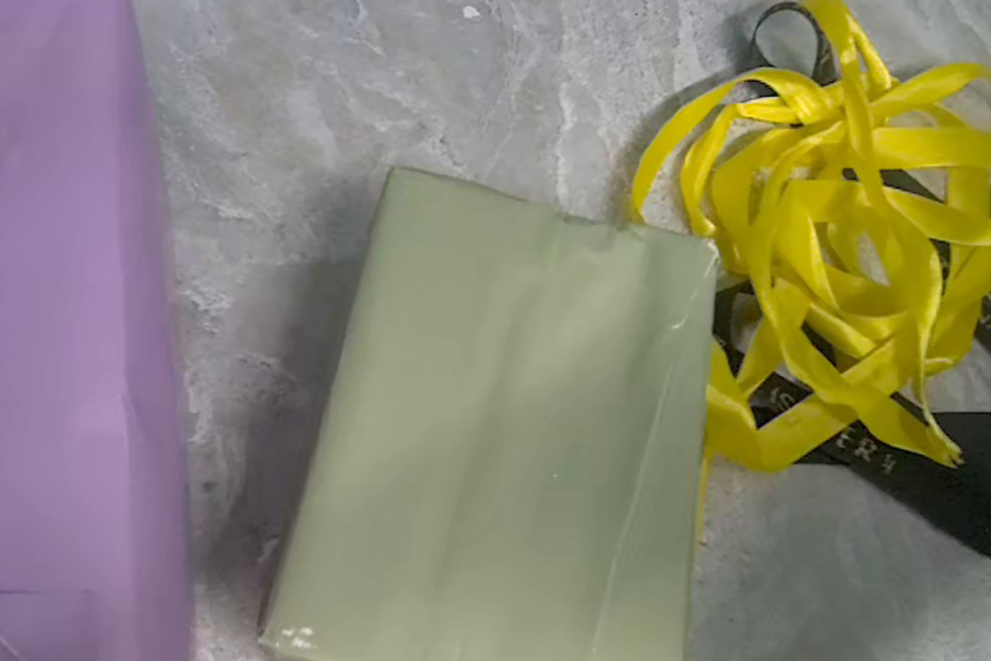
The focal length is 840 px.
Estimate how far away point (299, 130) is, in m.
0.377
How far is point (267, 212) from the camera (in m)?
0.361
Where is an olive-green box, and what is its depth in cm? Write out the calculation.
Position in the image: (493, 540)
Opposite edges: (325, 417), (697, 507)
Size in the image = √((697 − 325)² + (507 − 417)²) = 383 px
Actual size ≈ 13.0 cm
Depth = focal length × actual size / size in the image = 840 × 13.0 / 383 = 28.5 cm
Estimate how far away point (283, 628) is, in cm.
25.6
